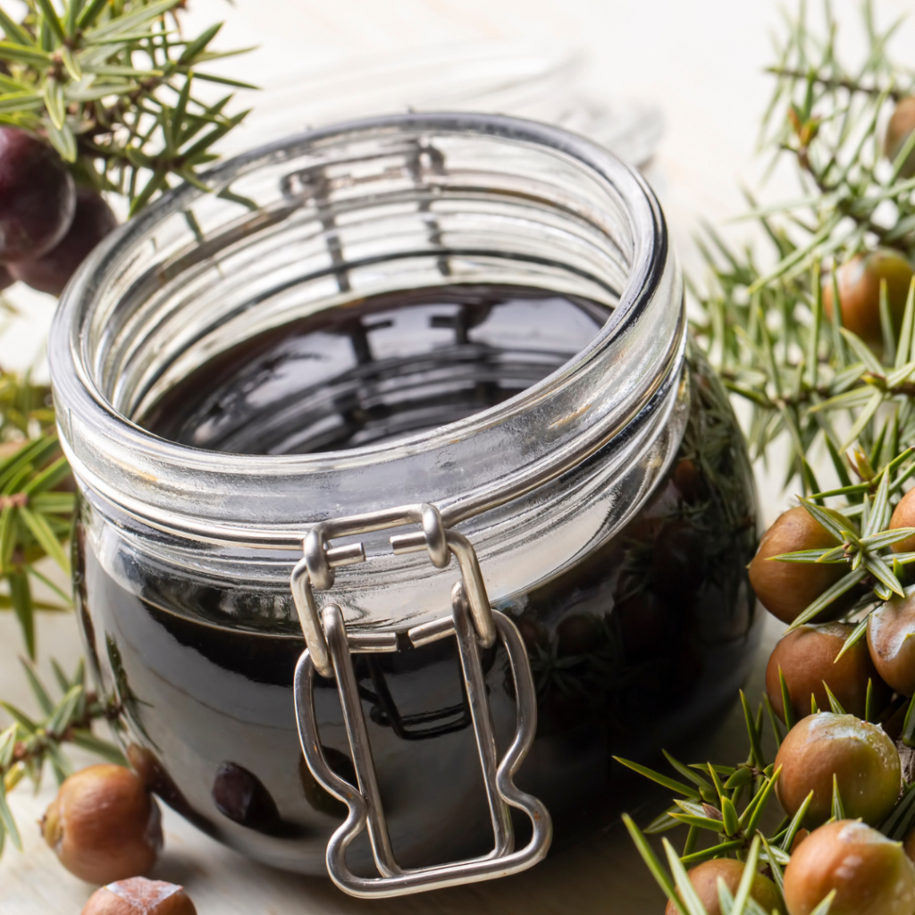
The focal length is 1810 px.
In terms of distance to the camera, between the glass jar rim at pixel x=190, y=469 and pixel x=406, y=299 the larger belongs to pixel x=406, y=299.
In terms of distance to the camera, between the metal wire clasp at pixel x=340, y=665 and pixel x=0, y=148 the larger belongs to pixel x=0, y=148.
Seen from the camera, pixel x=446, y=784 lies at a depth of 211 mm.
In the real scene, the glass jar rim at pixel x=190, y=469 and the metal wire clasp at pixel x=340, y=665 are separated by 28 mm, point to point.
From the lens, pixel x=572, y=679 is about 211 mm away.
